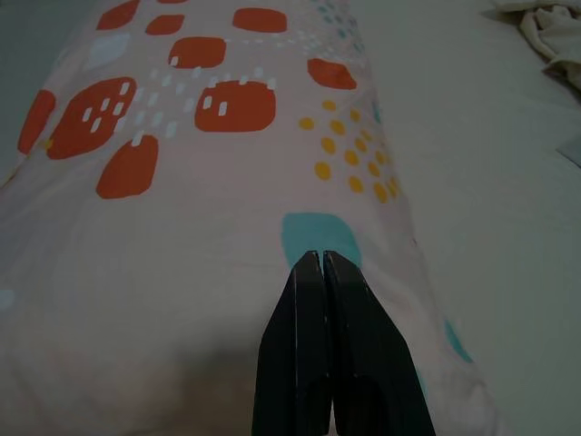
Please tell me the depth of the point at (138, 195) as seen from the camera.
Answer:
Around 238mm
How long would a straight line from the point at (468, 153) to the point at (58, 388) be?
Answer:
Around 492mm
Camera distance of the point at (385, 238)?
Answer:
Around 247mm
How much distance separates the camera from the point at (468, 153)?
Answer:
Around 485mm
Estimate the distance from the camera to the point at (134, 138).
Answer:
Around 269mm
